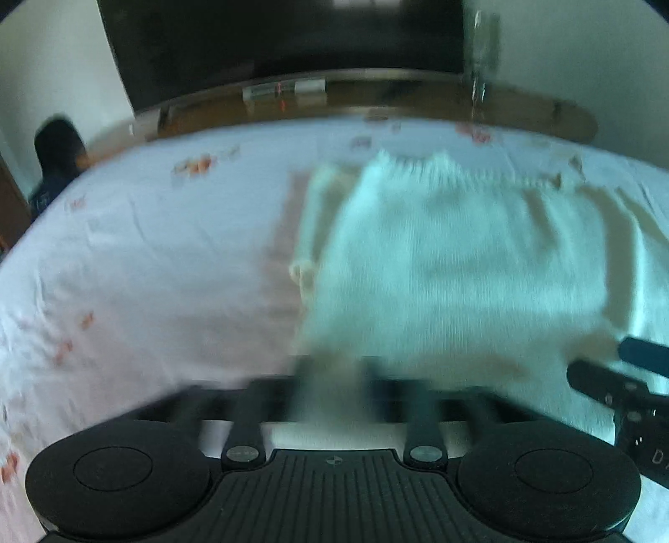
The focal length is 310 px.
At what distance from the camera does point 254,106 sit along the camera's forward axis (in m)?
0.90

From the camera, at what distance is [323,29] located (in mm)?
678

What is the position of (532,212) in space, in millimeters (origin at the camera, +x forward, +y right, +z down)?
(235, 175, -55)

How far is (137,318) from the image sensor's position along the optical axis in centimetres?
22.1

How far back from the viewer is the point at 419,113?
26.58 inches

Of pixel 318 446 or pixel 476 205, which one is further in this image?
pixel 476 205

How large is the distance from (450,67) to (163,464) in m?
0.94

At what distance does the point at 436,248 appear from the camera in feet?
0.72

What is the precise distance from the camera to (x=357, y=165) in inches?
13.24

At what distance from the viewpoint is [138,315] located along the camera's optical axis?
8.79 inches

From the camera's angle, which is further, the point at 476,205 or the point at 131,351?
the point at 476,205

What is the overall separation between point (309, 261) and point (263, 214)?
0.10m

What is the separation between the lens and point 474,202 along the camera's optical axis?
0.25m

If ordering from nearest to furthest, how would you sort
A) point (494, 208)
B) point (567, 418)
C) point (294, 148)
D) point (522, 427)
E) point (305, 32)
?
1. point (522, 427)
2. point (567, 418)
3. point (494, 208)
4. point (294, 148)
5. point (305, 32)

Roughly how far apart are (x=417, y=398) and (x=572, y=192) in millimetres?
338

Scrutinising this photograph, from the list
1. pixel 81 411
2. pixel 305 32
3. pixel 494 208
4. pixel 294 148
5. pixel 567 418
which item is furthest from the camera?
pixel 305 32

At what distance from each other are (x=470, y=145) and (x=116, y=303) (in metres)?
0.44

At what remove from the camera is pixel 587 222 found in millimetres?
223

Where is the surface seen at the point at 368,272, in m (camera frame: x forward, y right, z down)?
(0.207, 0.022, 0.001)

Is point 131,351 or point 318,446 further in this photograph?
point 131,351

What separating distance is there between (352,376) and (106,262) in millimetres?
291

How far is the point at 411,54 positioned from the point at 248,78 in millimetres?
501

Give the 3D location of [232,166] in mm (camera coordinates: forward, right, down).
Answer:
(373, -130, -136)
